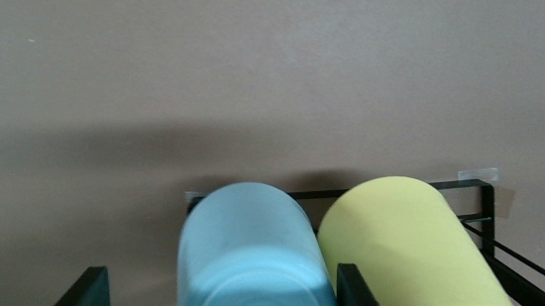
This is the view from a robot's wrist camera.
[INFO] hand lateral shift for the light blue cup at 258,301: right 1.4 cm
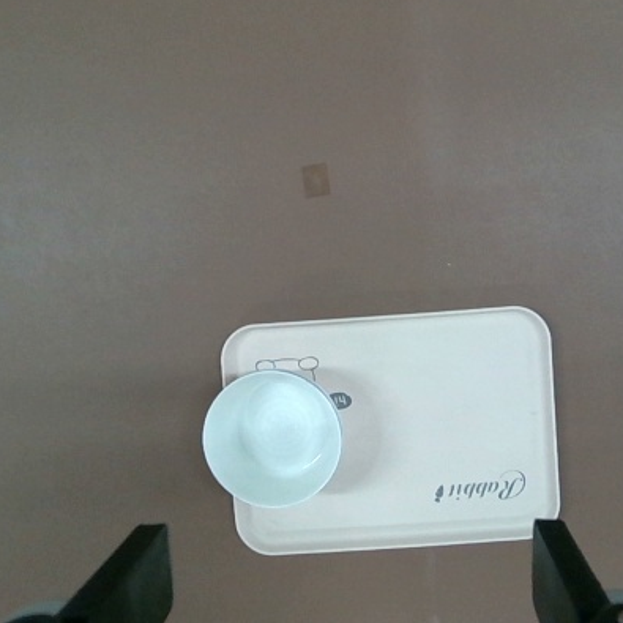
[INFO] hand lateral shift for the cream rectangular tray at 442,396: right 5.6 cm
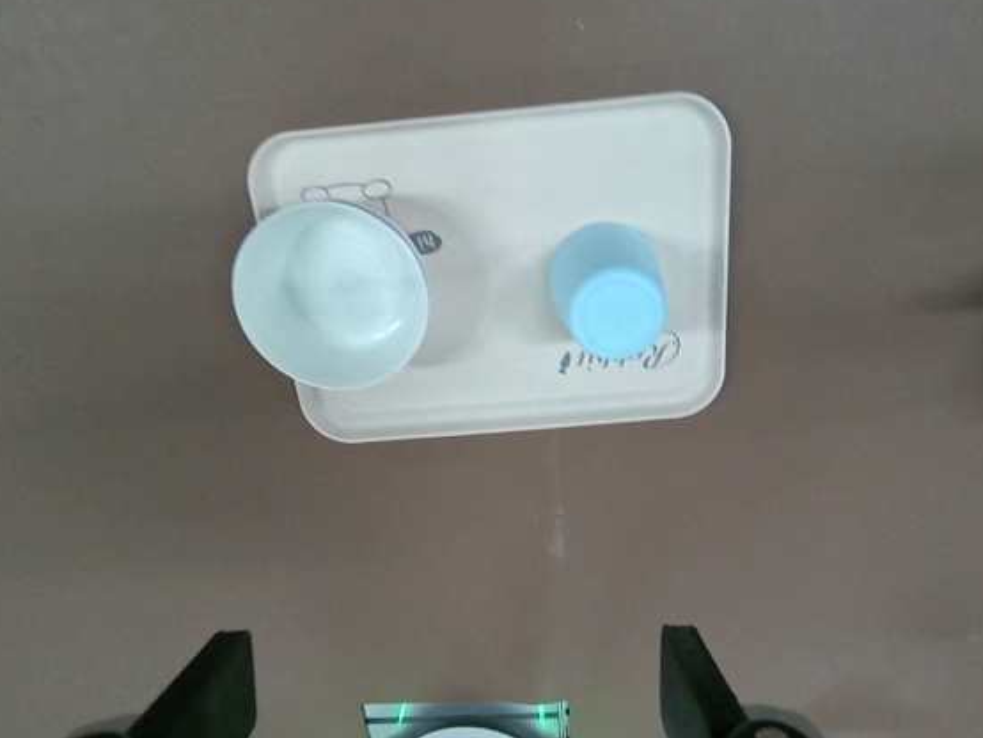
[INFO] hand lateral shift for the light blue cup at 607,288: right 6.8 cm
